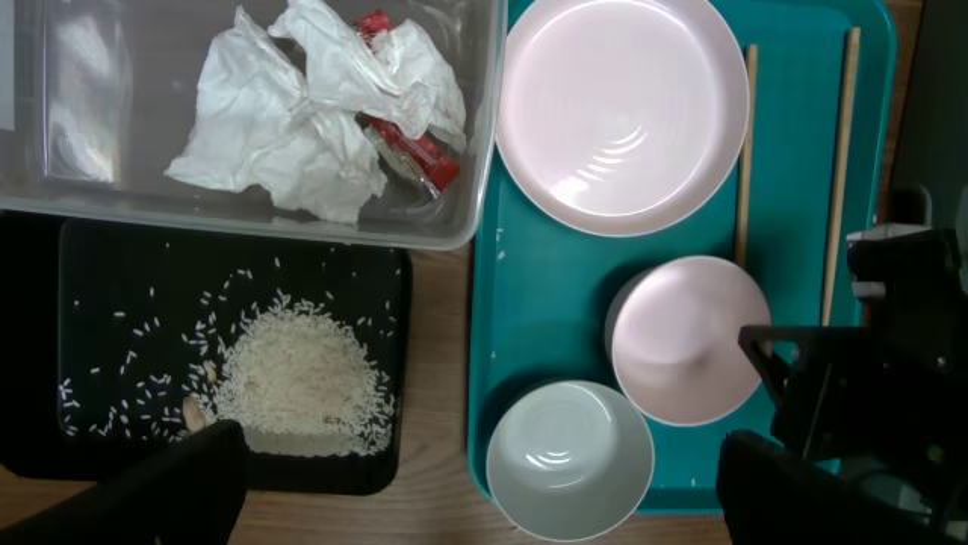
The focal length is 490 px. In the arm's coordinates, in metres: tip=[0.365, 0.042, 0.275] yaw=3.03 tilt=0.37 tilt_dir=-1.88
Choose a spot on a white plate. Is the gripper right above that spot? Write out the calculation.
White plate: at (623, 114)
Where the gripper would land: (455, 285)
Error right in the image ≈ 0.122 m
Error up in the image ≈ 0.128 m
Image right, in the arm's axes = (cos(yaw), sin(yaw)) = (cos(3.03), sin(3.03)) = (-0.994, 0.111)
Image up, in the arm's axes = (-sin(yaw), cos(yaw)) = (-0.111, -0.994)
Move = error right × image right + error up × image up = 0.122 × (-0.994, 0.111) + 0.128 × (-0.111, -0.994) = (-0.135, -0.114) m
Target = tip + move = (0.365, 0.042) + (-0.135, -0.114) = (0.230, -0.072) m
Distance to move = √((-0.135)² + (-0.114)²) = 0.177 m
Lined up (within 0.02 m)? 0.177 ≥ 0.02, so no
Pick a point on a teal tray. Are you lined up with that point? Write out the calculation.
Teal tray: at (552, 271)
Where the gripper would land: (455, 285)
Error right in the image ≈ 0.073 m
Error up in the image ≈ 0.011 m
Image right, in the arm's axes = (cos(yaw), sin(yaw)) = (cos(3.03), sin(3.03)) = (-0.994, 0.111)
Image up, in the arm's axes = (-sin(yaw), cos(yaw)) = (-0.111, -0.994)
Move = error right × image right + error up × image up = 0.073 × (-0.994, 0.111) + 0.011 × (-0.111, -0.994) = (-0.074, -0.003) m
Target = tip + move = (0.365, 0.042) + (-0.074, -0.003) = (0.291, 0.039) m
Distance to move = √((-0.074)² + (-0.003)²) = 0.074 m
Lined up (within 0.02 m)? 0.074 ≥ 0.02, so no
